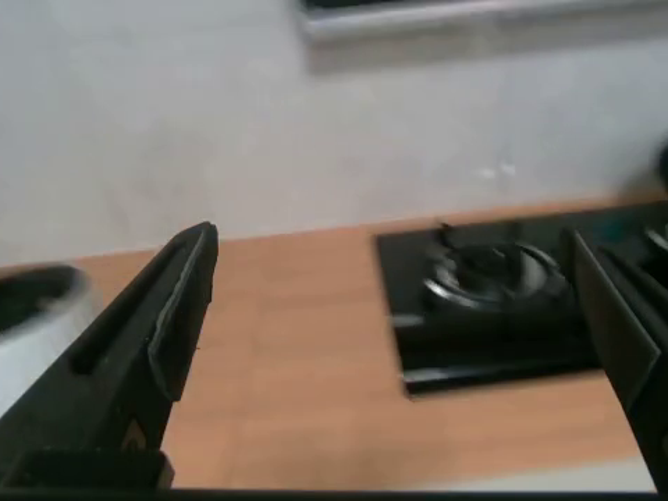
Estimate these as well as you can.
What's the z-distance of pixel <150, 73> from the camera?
About 80.7 cm.
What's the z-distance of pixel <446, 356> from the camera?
About 58.6 cm.
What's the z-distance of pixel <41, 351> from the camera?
About 39.0 cm.
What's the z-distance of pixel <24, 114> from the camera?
About 83.9 cm.
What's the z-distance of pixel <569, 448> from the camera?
About 46.8 cm.
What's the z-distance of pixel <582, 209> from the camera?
About 89.3 cm.
